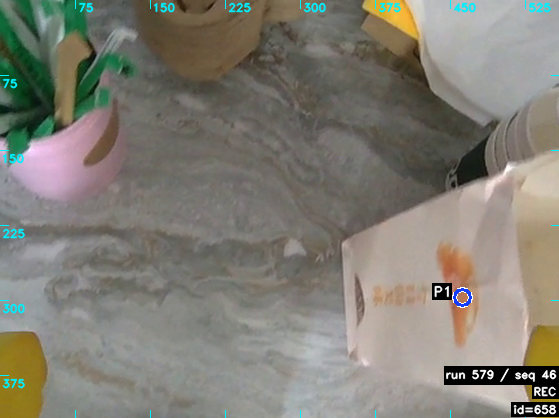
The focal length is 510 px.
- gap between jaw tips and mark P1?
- Roughly 21.2 centimeters.
